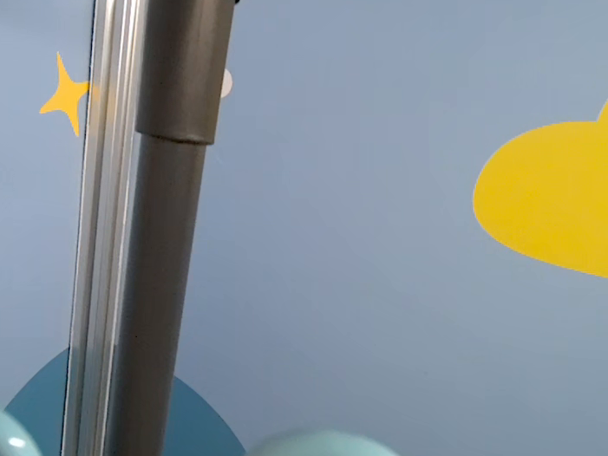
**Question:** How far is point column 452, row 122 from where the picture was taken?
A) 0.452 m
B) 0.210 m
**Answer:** A)

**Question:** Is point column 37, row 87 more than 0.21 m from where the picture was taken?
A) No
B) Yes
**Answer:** B)

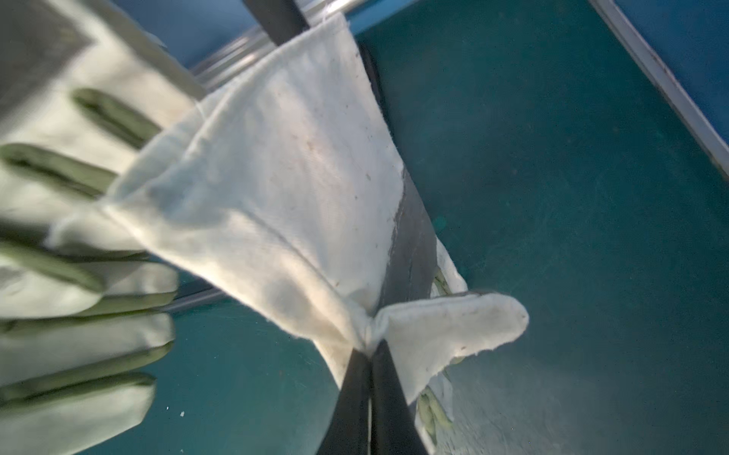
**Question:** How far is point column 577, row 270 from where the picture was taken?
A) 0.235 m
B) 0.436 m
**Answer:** A)

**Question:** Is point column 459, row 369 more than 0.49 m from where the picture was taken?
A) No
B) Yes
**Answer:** A)

